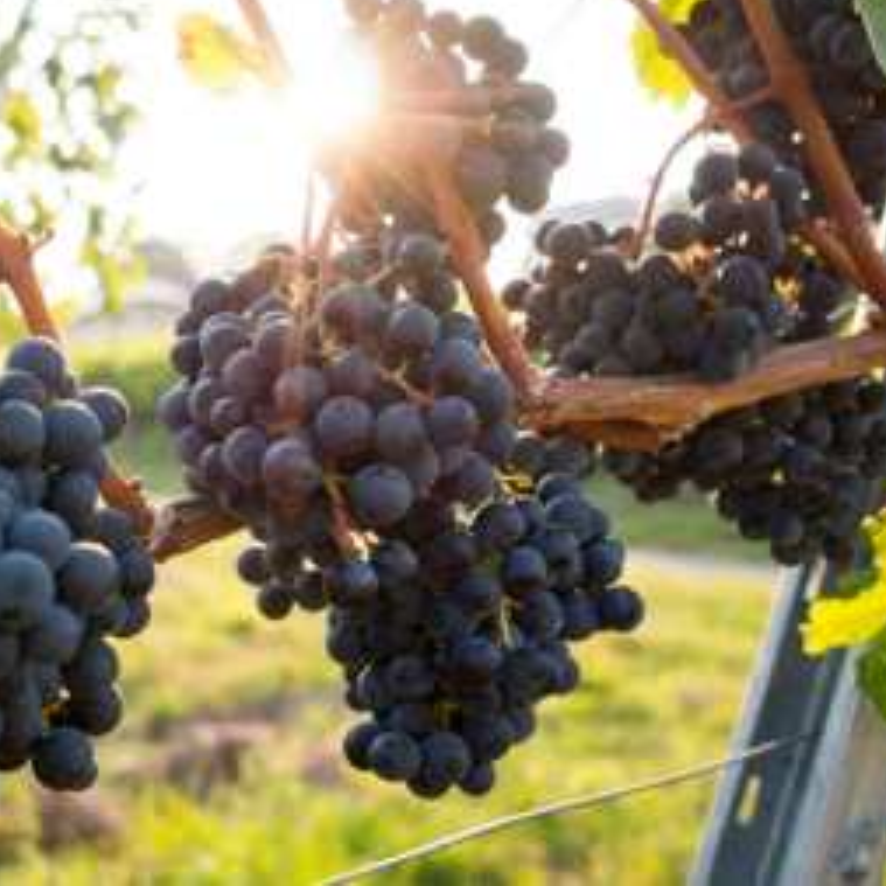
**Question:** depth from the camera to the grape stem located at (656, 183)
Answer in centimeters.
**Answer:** 74.1

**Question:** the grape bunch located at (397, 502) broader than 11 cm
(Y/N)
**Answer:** N.

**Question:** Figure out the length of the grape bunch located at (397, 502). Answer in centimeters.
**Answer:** 12.0

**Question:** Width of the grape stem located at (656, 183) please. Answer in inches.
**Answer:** 0.1

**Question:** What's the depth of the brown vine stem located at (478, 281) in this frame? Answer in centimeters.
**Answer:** 65.8

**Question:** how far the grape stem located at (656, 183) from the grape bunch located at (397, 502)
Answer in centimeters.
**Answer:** 16.4

